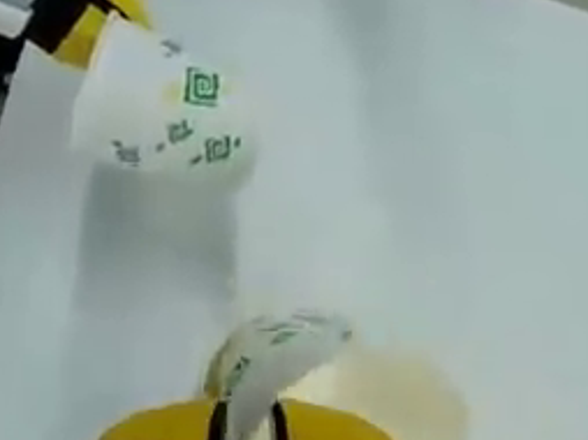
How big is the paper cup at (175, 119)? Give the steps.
Physical span ≈ 8.1 cm
Opposite edges: (83, 77), (252, 154)
Span in the image = √((252 − 83)² + (154 − 77)²) = 186 px
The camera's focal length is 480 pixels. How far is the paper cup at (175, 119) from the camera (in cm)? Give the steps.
Depth = focal length × physical span / span in the image = 480 × 8.1 / 186 = 20.9 cm
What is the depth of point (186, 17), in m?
0.408
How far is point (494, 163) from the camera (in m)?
0.368
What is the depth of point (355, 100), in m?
0.381
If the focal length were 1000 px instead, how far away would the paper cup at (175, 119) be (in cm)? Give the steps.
Depth = focal length × physical span / span in the image = 1000 × 8.1 / 186 = 43.5 cm
